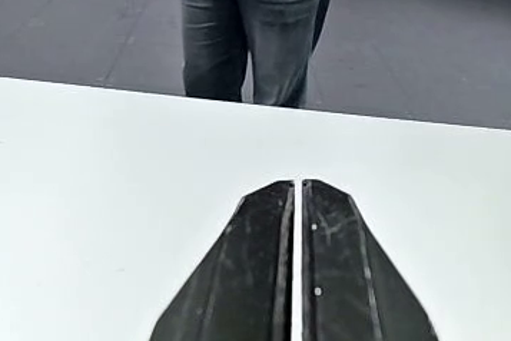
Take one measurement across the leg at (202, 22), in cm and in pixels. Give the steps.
Physical span ≈ 12.6 cm
Edge pixels: (181, 23), (239, 21)
Apparent span = sqrt((239 - 181)^2 + (23 - 21)^2) = 58 px
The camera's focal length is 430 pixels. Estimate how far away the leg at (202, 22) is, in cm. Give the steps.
Depth = focal length * physical span / apparent span = 430 * 12.6 / 58 = 93.4 cm
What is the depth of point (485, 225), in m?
0.33
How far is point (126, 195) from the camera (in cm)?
28.9
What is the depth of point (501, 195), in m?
0.37
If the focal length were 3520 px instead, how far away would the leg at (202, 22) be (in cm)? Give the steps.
Depth = focal length * physical span / apparent span = 3520 * 12.6 / 58 = 764.7 cm
